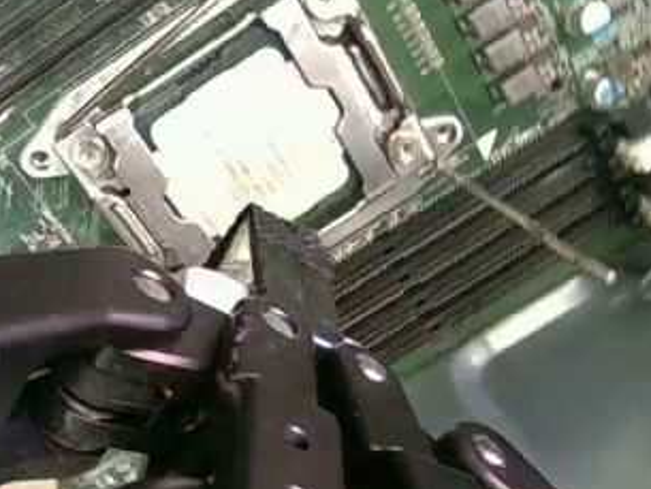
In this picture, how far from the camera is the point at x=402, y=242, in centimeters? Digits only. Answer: 25
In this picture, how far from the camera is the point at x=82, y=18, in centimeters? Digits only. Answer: 21
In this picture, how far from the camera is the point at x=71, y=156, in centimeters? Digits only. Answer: 22
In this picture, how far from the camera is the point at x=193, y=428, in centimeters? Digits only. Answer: 11
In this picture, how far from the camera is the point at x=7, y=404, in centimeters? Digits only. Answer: 10
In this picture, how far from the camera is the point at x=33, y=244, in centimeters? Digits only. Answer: 22
